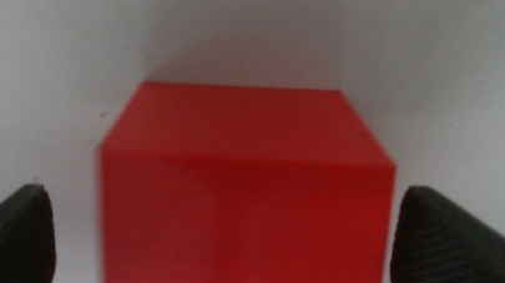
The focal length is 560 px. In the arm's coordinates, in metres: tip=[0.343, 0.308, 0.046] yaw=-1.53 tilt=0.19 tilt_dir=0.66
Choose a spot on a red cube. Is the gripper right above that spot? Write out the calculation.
Red cube: at (246, 191)
Spot straight below the gripper: (221, 234)
Offset right in the picture ≈ 0.005 m
Offset up in the picture ≈ 0.015 m
Picture right, in the arm's axes = (cos(yaw), sin(yaw)) = (cos(-1.53), sin(-1.53)) = (0.041, -0.999)
Picture up, in the arm's axes = (-sin(yaw), cos(yaw)) = (0.999, 0.041)
Move = offset right · picture right + offset up · picture up = 0.005 · (0.041, -0.999) + 0.015 · (0.999, 0.041) = (0.015, -0.004) m
Goal = tip + move = (0.343, 0.308) + (0.015, -0.004) = (0.358, 0.304) m
Length of the move = √(0.015² + (-0.004)²) = 0.016 m
Lined up (within 0.02 m)? 0.016 < 0.02, so yes
